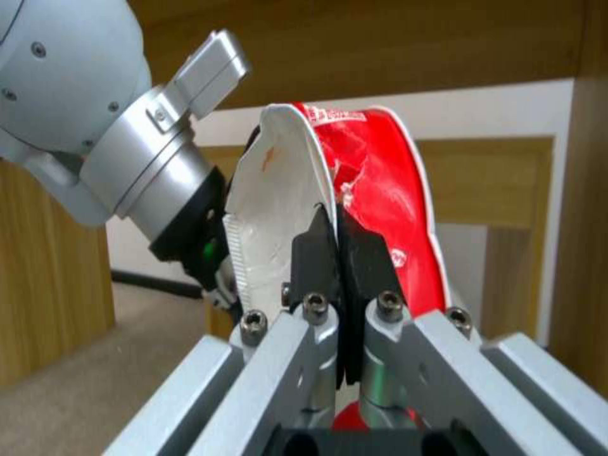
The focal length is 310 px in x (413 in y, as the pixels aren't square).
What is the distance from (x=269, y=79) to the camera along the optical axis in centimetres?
57.6

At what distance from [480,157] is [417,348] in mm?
397

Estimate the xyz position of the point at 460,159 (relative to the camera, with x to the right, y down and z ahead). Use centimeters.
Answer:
(20.9, -6.6, 41.5)

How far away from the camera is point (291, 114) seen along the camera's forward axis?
148mm

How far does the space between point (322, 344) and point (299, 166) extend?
86 mm

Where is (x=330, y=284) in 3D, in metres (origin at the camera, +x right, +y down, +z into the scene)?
(0.008, 0.014, 0.099)

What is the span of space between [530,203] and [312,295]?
41.2 cm

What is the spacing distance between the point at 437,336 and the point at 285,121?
0.11m

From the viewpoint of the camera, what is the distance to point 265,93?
23.27 inches

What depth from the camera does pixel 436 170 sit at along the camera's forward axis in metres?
0.43

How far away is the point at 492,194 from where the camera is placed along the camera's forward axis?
406 mm

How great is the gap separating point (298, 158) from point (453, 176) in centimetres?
33.6

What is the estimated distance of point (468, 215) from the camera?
0.42m

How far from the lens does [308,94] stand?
569mm

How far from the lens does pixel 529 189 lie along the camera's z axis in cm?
38.9

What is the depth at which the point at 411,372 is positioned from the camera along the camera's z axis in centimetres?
8.0

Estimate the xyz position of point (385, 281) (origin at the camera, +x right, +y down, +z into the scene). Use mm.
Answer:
(26, 14, 100)
